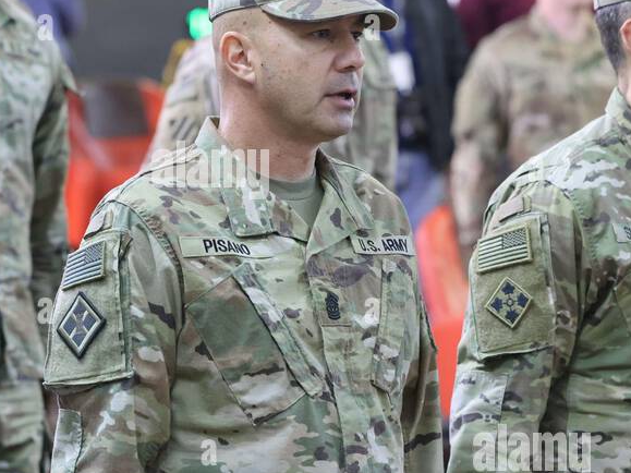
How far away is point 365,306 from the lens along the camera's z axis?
2.59 m

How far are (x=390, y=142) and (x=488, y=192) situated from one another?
86.6 inches

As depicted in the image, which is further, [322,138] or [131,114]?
[131,114]

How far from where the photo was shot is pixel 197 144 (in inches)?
106

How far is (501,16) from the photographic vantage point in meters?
8.18

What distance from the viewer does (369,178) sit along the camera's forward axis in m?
2.75

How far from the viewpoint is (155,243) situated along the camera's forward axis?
252 centimetres

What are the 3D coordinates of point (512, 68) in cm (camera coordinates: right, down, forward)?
(73, -62, 671)

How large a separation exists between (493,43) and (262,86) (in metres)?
4.25

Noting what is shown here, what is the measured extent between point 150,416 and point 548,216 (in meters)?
0.81

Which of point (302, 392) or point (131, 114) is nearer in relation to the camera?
point (302, 392)

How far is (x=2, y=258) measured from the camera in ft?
12.8

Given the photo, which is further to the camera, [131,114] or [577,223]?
[131,114]

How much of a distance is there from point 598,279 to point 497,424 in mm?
293

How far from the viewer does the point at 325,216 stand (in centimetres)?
261

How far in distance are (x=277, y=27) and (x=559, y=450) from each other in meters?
0.83

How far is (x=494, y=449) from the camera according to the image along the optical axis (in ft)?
9.29

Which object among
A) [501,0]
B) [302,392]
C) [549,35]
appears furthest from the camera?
[501,0]

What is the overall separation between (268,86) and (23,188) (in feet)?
4.86

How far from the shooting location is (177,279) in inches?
99.2

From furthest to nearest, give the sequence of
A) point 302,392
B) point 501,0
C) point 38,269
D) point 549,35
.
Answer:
point 501,0, point 549,35, point 38,269, point 302,392

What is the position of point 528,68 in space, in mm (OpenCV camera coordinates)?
(783, -622, 6701)

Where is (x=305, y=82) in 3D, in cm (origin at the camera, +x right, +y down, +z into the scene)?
(-1, -22, 261)
